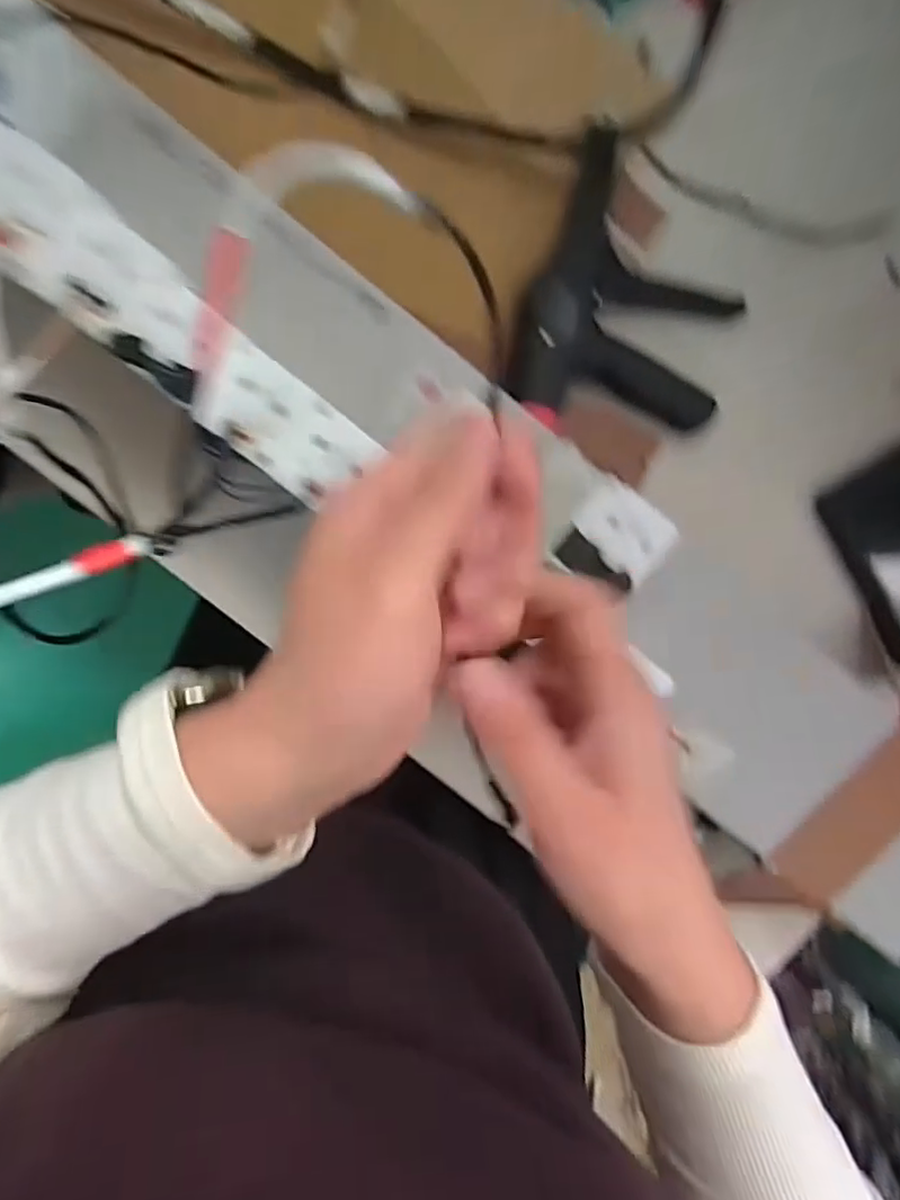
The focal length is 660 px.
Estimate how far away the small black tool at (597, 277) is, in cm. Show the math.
Edges: (618, 133), (537, 415)
True size across the view ≈ 17.7 cm
Size in the image = √((618 - 537)² + (415 - 133)²) = 293 px
Depth = focal length × true size / size in the image = 660 × 17.7 / 293 = 39.9 cm
